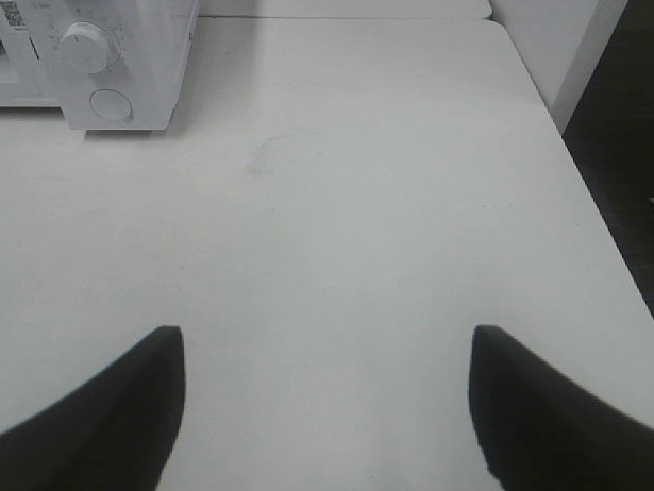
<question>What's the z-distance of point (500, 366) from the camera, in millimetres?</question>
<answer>105 mm.</answer>
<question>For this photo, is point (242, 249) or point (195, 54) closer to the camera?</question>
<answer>Point (242, 249).</answer>
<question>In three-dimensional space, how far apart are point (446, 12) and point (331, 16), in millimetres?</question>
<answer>153 mm.</answer>
